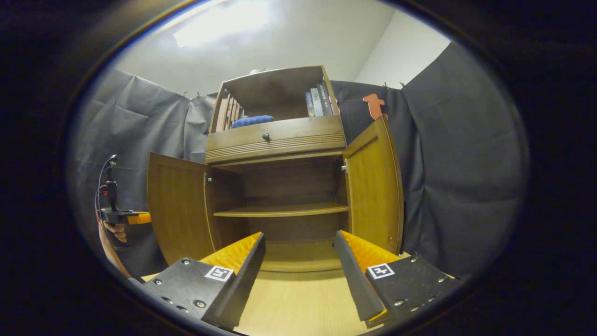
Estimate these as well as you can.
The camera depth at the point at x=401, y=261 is 0.064 m.
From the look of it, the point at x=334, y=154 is 0.518 m from the camera.
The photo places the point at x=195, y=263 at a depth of 0.064 m.
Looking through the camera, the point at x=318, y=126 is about 0.529 m away.
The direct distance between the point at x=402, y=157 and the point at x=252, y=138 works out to 0.936 m.
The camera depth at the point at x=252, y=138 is 0.540 m.
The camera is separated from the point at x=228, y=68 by 1.438 m.
